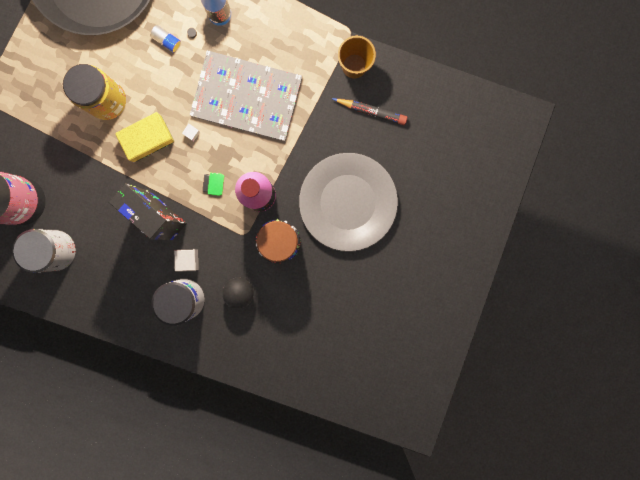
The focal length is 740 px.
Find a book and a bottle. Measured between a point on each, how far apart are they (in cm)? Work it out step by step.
Book: at (246, 95), depth ≈ 135.7 cm
Bottle: at (255, 191), depth ≈ 118.7 cm
Difference in the image plane ≈ 18.9 cm
Depth difference = 135.7 − 118.7 = 17.0 cm
Total distance = √(difference in the image plane² + depth difference²) = √(18.9² + 17.0²) = 25.4 cm
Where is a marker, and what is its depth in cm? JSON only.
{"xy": [373, 111], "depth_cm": 135.2}
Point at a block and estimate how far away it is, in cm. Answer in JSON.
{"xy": [186, 260], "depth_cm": 133.0}
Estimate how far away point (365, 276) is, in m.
1.367
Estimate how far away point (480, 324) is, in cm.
205.3
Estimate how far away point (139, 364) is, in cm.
160.4
